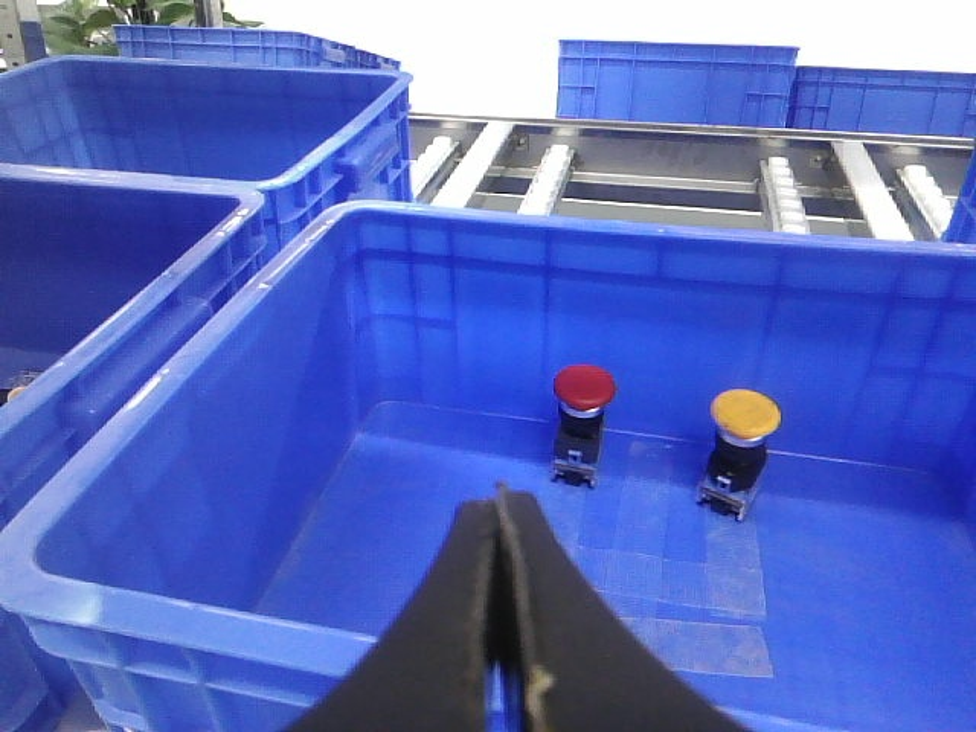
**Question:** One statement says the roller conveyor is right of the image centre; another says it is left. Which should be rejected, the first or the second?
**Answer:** the second

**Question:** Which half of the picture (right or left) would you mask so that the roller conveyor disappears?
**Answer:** right

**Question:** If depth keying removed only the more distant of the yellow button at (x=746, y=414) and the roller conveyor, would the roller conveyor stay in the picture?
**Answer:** no

